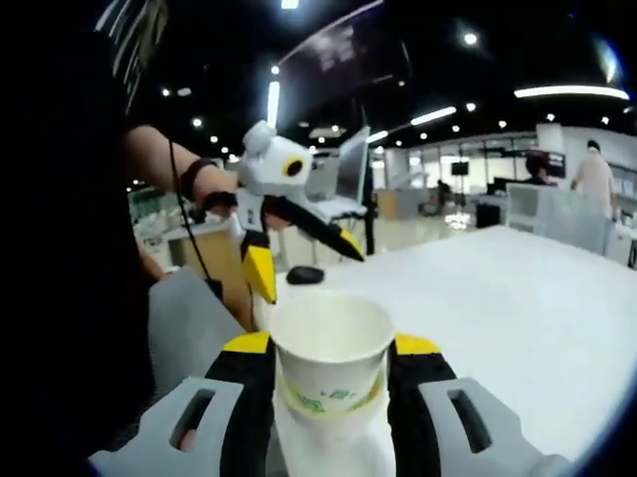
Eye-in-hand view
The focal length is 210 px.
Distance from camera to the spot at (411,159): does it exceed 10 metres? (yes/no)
No
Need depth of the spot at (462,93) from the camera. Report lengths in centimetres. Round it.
274 centimetres
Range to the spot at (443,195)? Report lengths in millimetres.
4865 millimetres
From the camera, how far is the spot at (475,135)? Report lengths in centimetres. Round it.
399 centimetres
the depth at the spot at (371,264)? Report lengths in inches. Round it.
24 inches
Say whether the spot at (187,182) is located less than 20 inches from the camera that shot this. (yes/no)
Yes
